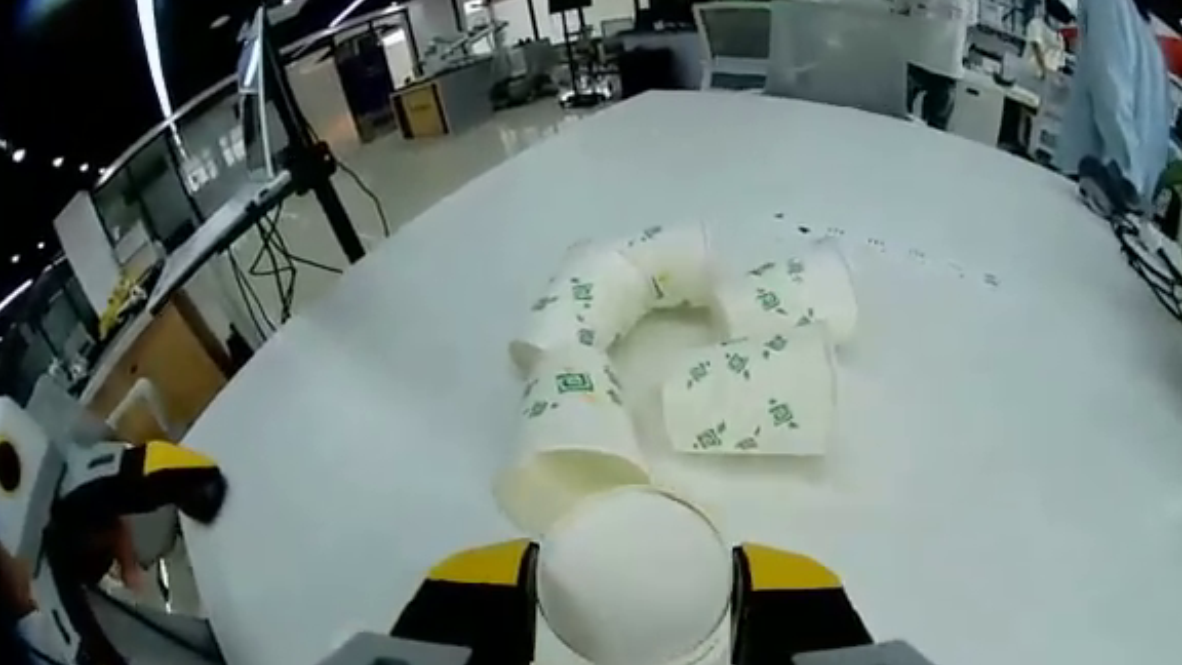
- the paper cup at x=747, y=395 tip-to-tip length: 8.3 centimeters
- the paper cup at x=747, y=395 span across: 5.6 centimeters
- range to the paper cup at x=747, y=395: 19.6 centimeters
